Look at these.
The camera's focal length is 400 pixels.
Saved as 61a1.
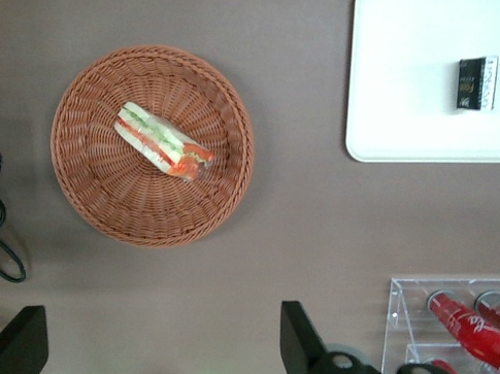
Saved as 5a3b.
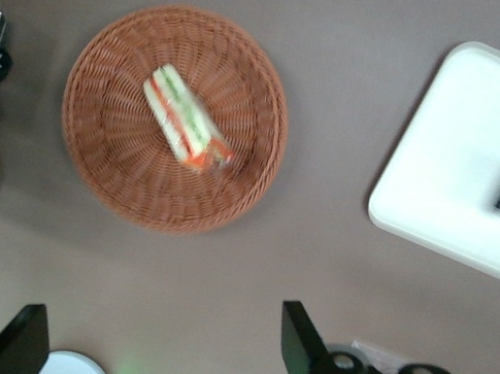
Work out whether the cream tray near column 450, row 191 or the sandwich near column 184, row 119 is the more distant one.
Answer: The cream tray.
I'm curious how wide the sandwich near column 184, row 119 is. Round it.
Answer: 5 centimetres.
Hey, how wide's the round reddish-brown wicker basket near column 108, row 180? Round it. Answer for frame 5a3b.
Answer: 29 centimetres.
